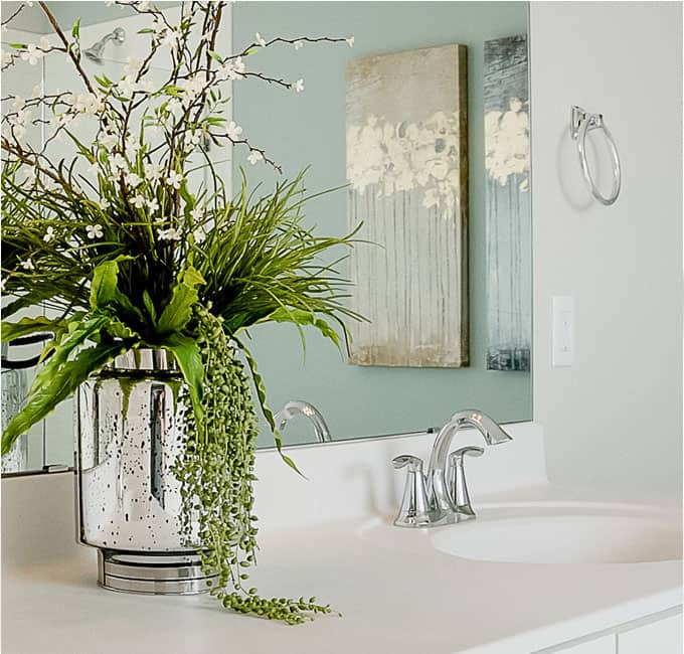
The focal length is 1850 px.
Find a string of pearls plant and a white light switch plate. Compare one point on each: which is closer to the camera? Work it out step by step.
String of pearls plant: pixel (228, 482), depth ≈ 203.1 cm
White light switch plate: pixel (563, 330), depth ≈ 294.9 cm
Depths: 203.1 < 294.9
Closer: string of pearls plant
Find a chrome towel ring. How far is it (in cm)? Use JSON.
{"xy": [580, 138], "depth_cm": 294.6}
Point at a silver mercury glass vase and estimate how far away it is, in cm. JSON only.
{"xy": [134, 476], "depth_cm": 207.8}
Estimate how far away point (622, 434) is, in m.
3.010
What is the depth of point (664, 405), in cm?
299.5
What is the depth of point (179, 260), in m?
2.100
